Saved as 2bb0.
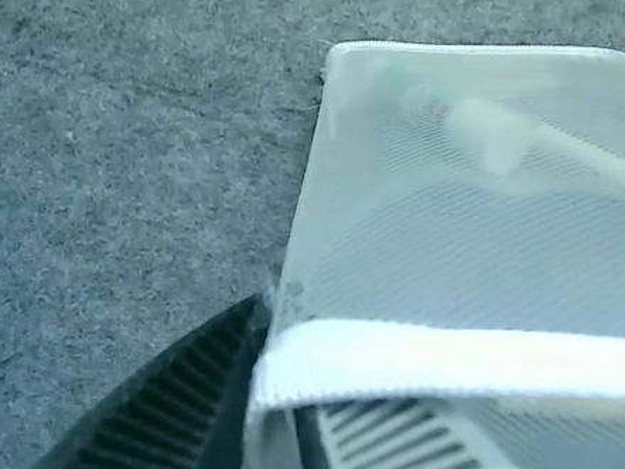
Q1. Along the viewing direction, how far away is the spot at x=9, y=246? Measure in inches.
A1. 10.7 inches.

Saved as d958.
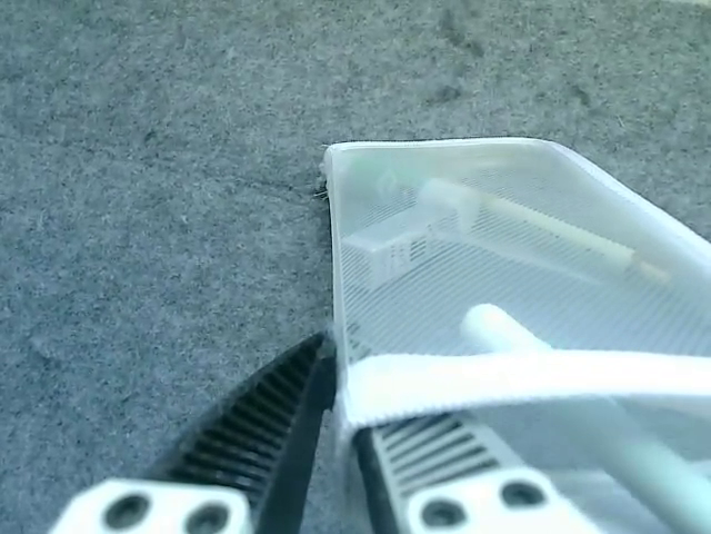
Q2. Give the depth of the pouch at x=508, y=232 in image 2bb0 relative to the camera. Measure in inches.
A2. 9.9 inches.

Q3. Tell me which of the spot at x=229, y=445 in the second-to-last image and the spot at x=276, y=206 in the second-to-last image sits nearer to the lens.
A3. The spot at x=229, y=445 in the second-to-last image.

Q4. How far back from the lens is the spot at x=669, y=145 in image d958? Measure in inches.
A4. 10.5 inches.

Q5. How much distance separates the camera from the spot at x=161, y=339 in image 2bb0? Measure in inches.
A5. 10.5 inches.

